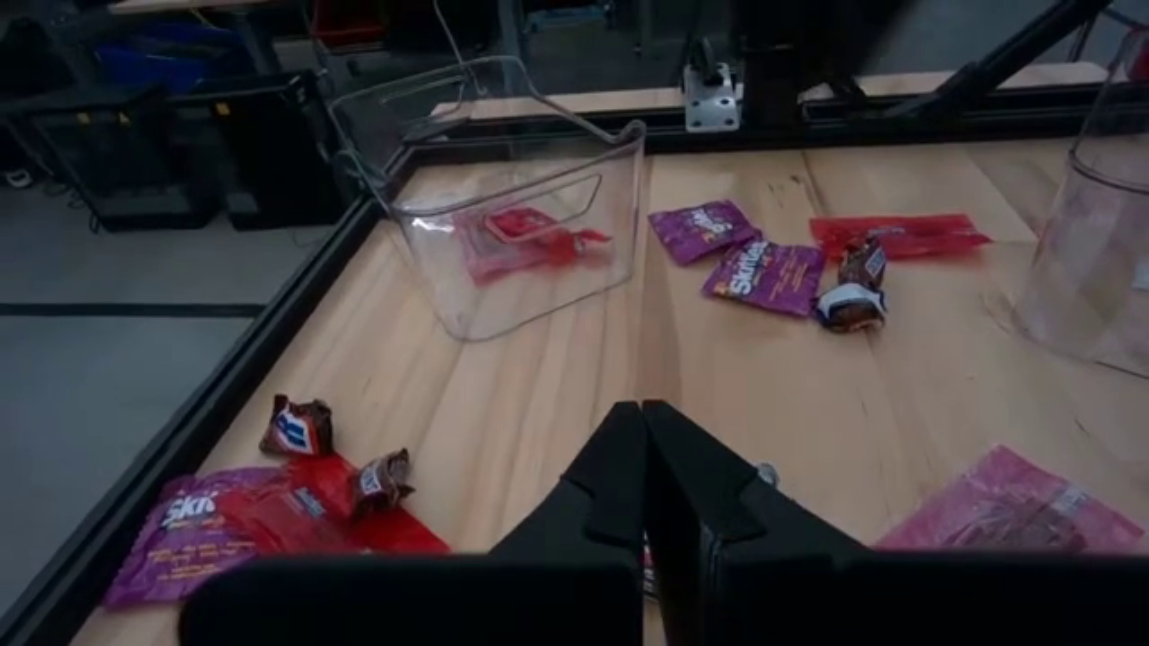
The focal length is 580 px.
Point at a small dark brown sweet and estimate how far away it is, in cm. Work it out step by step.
Pixel: (381, 487)
Edges: (376, 460), (387, 508)
Size in the image = √((387 - 376)² + (508 - 460)²) = 49 px
Actual size ≈ 2.4 cm
Distance = focal length · actual size / size in the image = 580 · 2.4 / 49 = 28.4 cm
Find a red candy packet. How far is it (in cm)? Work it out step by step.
Pixel: (916, 235)
Edges: (816, 239), (981, 234)
Size in the image = √((981 - 816)² + (239 - 234)²) = 165 px
Actual size ≈ 11.6 cm
Distance = focal length · actual size / size in the image = 580 · 11.6 / 165 = 40.8 cm
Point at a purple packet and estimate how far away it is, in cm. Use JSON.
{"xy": [695, 230], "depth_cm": 45.1}
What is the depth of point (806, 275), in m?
0.394
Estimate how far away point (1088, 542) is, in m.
0.245
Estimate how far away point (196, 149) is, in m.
2.196
